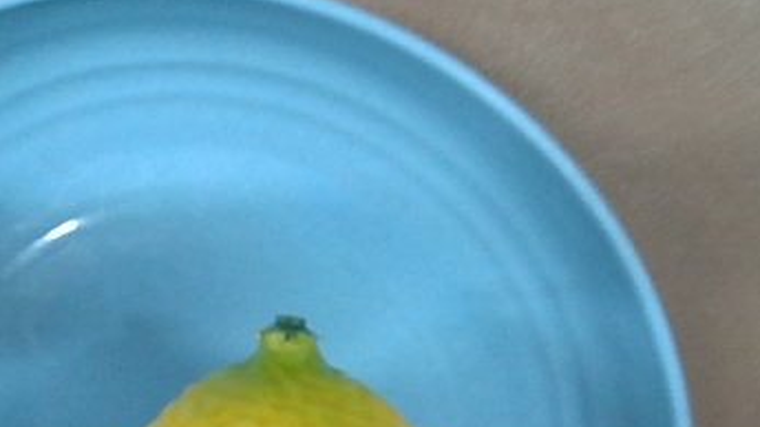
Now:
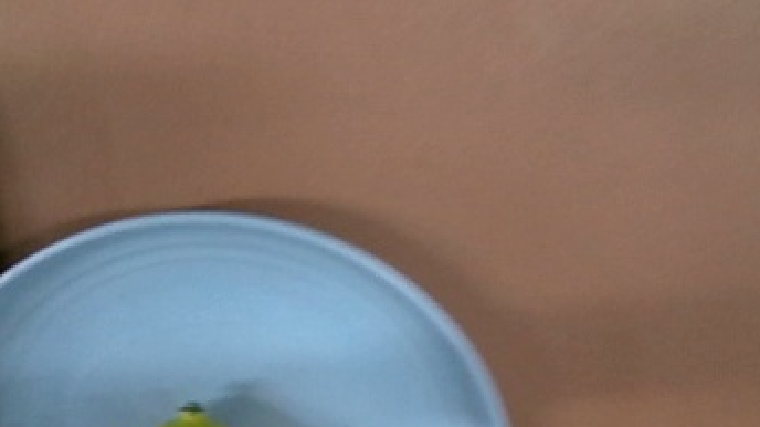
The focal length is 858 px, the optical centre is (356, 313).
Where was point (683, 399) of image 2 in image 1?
out of view
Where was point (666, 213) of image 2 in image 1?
out of view
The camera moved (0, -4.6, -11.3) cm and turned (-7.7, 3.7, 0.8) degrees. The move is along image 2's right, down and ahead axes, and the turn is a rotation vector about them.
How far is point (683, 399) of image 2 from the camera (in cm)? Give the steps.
In image 1: out of view, so can't triangulate
Depth ~ 30.2 cm
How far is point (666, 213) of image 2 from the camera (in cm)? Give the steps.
In image 1: out of view, so can't triangulate
Depth ~ 28.0 cm
